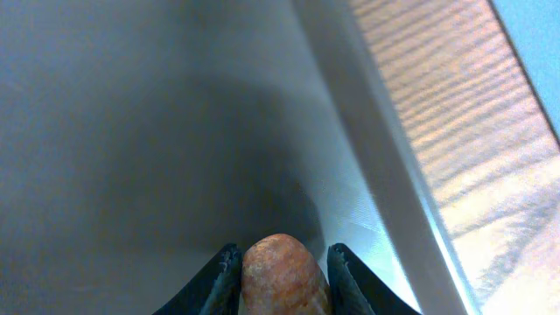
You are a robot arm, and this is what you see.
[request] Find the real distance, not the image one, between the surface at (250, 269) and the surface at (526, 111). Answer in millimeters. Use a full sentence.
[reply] Going straight from the surface at (250, 269) to the surface at (526, 111) covers 129 mm.
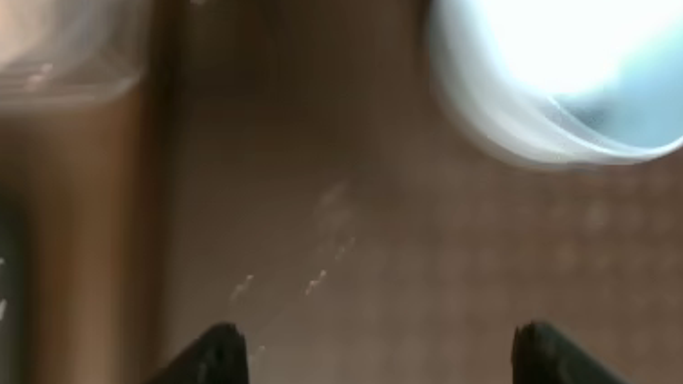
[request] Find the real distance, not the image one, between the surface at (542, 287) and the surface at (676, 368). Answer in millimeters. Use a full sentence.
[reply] Going straight from the surface at (542, 287) to the surface at (676, 368) covers 75 mm.
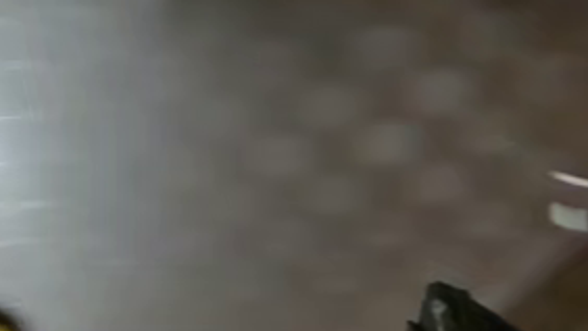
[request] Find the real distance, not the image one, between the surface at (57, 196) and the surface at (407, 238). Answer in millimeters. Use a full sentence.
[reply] Going straight from the surface at (57, 196) to the surface at (407, 238) covers 92 mm.
